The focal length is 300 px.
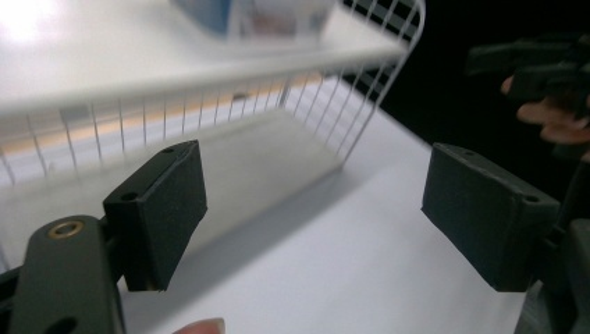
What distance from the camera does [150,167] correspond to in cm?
8.4

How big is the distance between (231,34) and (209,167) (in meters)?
0.204

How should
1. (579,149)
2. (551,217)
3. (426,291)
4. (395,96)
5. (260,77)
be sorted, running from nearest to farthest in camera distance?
(551,217), (260,77), (579,149), (426,291), (395,96)

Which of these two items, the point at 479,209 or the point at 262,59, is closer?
the point at 479,209

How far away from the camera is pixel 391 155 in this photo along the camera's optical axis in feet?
1.772

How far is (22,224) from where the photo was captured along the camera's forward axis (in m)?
0.264

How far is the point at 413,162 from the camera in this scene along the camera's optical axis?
545 mm

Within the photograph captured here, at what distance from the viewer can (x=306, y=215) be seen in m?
0.384

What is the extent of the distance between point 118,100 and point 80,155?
0.242 meters

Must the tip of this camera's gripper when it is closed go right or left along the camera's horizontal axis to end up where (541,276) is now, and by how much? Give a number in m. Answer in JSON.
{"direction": "right", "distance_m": 0.054}

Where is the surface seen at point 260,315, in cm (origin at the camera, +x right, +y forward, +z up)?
(-3.2, 28.2, -13.9)

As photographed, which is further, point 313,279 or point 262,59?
point 313,279

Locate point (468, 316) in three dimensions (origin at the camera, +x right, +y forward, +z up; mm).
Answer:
(202, 349, -174)

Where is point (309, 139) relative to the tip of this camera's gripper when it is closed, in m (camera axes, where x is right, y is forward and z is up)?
(0.018, 0.370, 0.039)

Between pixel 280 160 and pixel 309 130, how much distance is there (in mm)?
101

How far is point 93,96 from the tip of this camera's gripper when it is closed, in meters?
0.107

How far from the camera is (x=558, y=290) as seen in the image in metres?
0.067

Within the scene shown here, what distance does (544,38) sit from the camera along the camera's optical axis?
0.952 ft

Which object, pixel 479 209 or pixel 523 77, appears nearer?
pixel 479 209

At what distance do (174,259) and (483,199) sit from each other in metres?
0.087

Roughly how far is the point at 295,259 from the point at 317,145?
0.651ft

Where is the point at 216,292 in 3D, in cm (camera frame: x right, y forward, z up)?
(-7.4, 28.4, -11.9)

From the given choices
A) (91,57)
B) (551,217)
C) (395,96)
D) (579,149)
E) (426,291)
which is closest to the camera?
(551,217)

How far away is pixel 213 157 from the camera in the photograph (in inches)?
15.23

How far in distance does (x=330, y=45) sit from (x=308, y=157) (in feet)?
0.647

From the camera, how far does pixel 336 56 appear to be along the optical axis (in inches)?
10.27

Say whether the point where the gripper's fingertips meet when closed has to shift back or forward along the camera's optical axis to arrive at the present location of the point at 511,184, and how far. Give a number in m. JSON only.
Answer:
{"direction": "back", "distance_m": 0.032}
